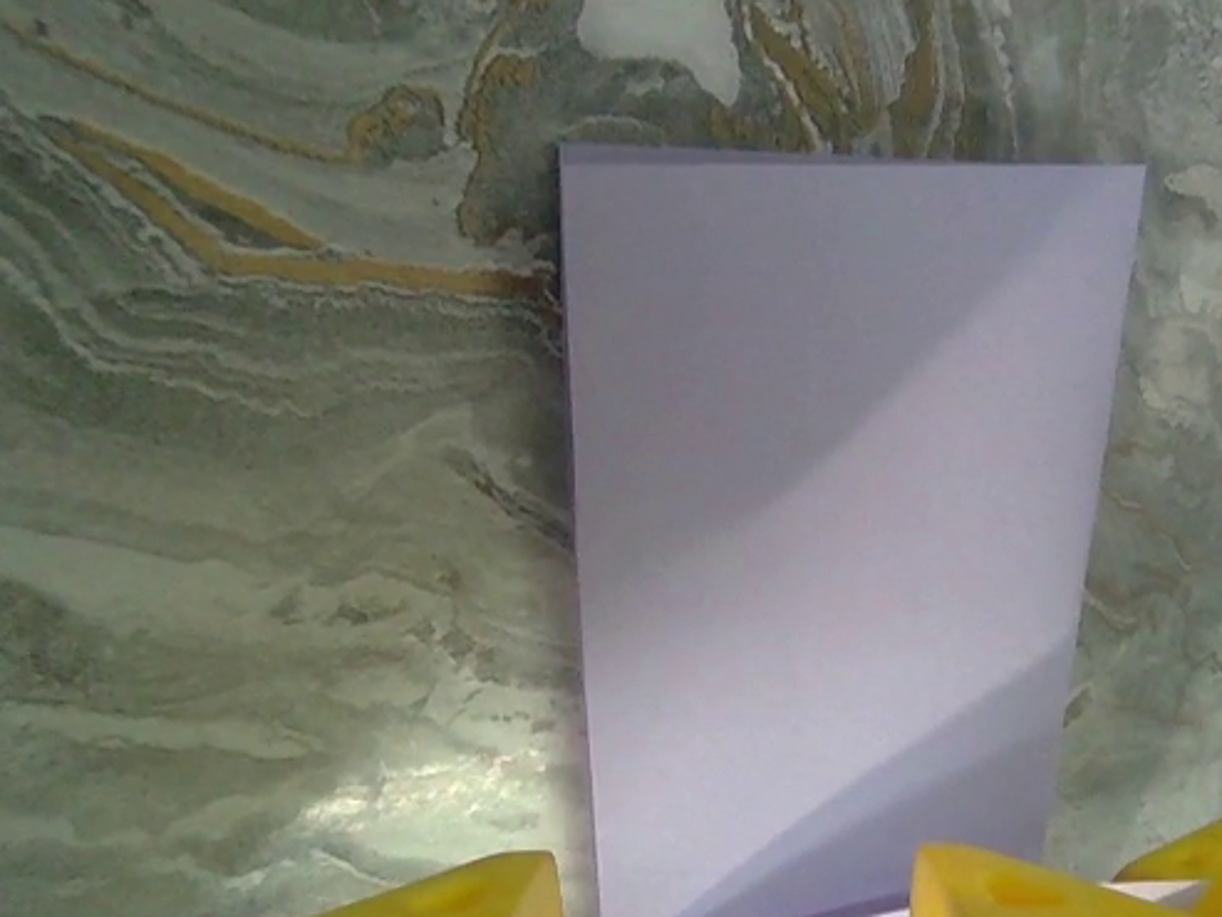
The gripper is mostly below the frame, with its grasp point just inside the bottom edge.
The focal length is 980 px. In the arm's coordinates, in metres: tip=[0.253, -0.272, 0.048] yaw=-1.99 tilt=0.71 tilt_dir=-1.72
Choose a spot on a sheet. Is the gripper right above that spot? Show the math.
Sheet: pixel (829, 561)
Going straight down, the gripper lands at: (548, 762)
Offset right in the picture ≈ 0.043 m
Offset up in the picture ≈ 0.019 m
Picture right, in the arm's axes = (cos(yaw), sin(yaw)) = (cos(-1.99), sin(-1.99)) = (-0.407, -0.913)
Picture up, in the arm's axes = (-sin(yaw), cos(yaw)) = (0.913, -0.407)
Move = offset right × picture right + offset up × picture up = 0.043 × (-0.407, -0.913) + 0.019 × (0.913, -0.407) = (0.000, -0.047) m
New position = tip + move = (0.253, -0.272) + (0.000, -0.047) = (0.253, -0.319) m
Distance to move = √(0.000² + (-0.047)²) = 0.047 m
Lined up (within 0.02 m)? 0.047 ≥ 0.02, so no
